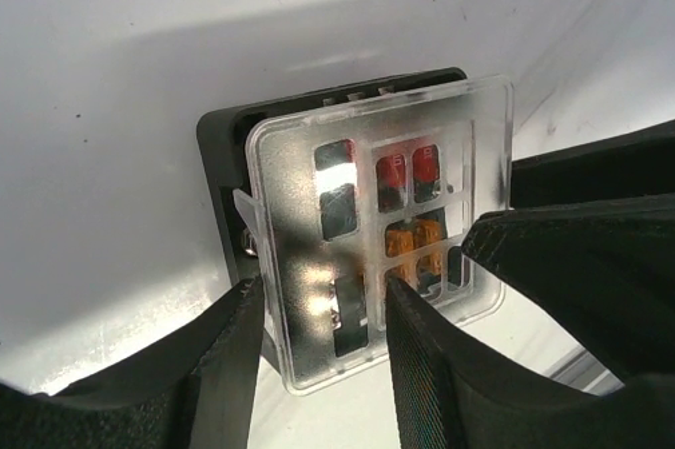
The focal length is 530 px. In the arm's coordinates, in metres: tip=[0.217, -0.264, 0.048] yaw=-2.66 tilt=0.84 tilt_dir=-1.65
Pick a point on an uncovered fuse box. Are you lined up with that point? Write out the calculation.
Uncovered fuse box: at (349, 186)
Going straight down, the gripper lands at: (302, 284)
Offset right in the picture: about 0.013 m
Offset up in the picture: about 0.027 m
Picture right, in the arm's axes = (cos(yaw), sin(yaw)) = (cos(-2.66), sin(-2.66)) = (-0.886, -0.463)
Picture up, in the arm's axes = (-sin(yaw), cos(yaw)) = (0.463, -0.886)
Move = offset right * picture right + offset up * picture up = 0.013 * (-0.886, -0.463) + 0.027 * (0.463, -0.886) = (0.001, -0.030) m
Target = tip + move = (0.217, -0.264) + (0.001, -0.030) = (0.218, -0.294) m
Length of the move = sqrt(0.001^2 + (-0.030)^2) = 0.030 m
Lined up (within 0.02 m)? 0.030 >= 0.02, so no
